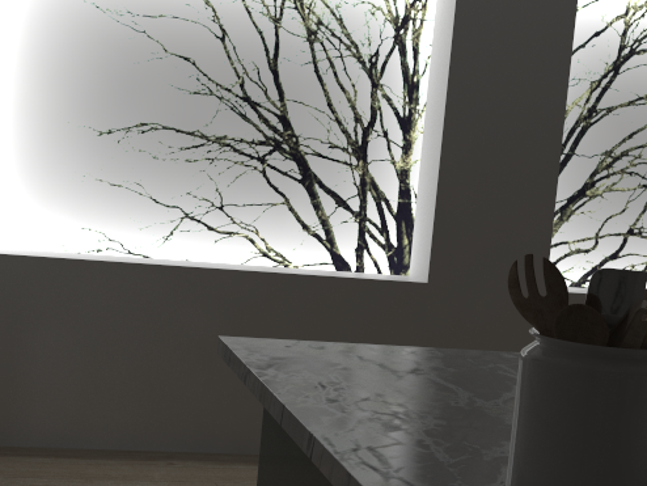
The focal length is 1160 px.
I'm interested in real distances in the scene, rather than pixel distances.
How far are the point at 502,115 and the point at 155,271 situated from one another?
1452 millimetres

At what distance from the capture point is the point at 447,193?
176 inches

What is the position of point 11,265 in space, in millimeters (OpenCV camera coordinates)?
(-1107, 79, 4079)

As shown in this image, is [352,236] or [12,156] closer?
[12,156]

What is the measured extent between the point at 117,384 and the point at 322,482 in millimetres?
2419

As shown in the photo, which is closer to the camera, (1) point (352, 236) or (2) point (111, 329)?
(2) point (111, 329)

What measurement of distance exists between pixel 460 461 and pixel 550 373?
0.31 m

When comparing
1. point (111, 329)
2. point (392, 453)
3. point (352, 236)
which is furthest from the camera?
point (352, 236)

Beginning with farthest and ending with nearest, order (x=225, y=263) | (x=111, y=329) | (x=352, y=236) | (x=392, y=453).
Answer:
(x=352, y=236)
(x=225, y=263)
(x=111, y=329)
(x=392, y=453)

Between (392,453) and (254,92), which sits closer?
(392,453)

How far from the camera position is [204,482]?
3901 mm

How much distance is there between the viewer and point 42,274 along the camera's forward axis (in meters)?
4.11

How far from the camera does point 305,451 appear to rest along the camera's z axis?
1670 mm

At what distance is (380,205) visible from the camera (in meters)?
4.82

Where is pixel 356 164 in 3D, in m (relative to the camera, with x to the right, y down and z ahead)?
(0.14, -0.32, 4.78)

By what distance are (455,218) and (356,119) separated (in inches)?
24.5

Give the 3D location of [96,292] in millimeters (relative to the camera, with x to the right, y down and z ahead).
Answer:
(-820, 180, 4162)

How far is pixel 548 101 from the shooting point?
4527 mm

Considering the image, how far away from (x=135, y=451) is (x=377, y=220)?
4.56 feet

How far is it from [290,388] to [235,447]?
8.06 ft

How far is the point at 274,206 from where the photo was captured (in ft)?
15.5

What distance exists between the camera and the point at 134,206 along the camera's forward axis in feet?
15.0

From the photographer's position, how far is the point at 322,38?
15.4 ft
